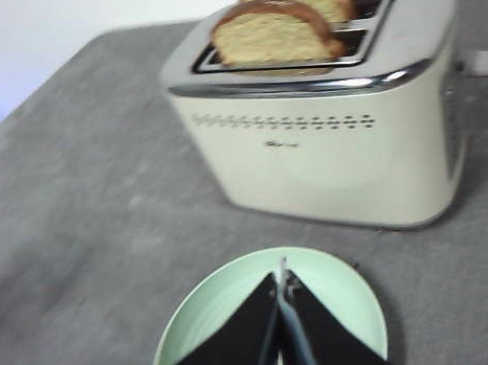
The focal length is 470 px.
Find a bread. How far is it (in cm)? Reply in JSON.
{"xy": [273, 37], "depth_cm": 36.8}
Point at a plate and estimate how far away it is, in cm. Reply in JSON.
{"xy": [341, 294], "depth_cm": 41.6}
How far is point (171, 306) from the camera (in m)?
0.474
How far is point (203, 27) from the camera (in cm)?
46.9
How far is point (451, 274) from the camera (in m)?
0.408
